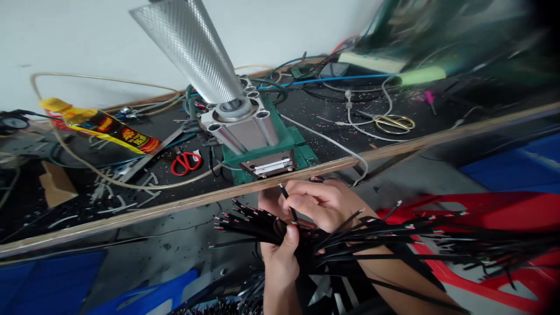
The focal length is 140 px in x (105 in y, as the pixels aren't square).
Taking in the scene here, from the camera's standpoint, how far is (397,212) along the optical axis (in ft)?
2.105

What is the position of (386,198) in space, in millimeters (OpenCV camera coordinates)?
(684, 348, 858)

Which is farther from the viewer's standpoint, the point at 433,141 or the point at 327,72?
the point at 327,72

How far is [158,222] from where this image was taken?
104.4 cm

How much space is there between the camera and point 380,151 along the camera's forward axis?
0.275 meters

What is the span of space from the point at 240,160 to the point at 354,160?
222 mm

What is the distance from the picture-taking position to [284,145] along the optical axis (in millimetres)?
149

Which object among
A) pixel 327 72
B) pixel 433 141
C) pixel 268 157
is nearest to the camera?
pixel 268 157

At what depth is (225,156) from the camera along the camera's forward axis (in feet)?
0.502

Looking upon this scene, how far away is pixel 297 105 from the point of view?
17.09 inches

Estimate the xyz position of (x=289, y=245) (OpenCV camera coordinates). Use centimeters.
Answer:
(1.7, 16.2, 18.8)

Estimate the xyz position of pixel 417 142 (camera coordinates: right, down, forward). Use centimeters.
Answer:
(28.1, -3.6, 27.6)

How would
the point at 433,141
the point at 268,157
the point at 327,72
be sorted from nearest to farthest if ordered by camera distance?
the point at 268,157
the point at 433,141
the point at 327,72

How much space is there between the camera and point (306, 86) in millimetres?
495

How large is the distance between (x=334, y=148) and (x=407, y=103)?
0.280 meters

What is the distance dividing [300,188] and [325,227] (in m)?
0.066

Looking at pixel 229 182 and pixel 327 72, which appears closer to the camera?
pixel 229 182

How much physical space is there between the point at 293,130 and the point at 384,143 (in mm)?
206

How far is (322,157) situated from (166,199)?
1.195 ft

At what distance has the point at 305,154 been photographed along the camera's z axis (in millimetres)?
294

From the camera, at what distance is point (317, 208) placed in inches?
6.62

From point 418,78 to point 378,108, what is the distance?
196 millimetres
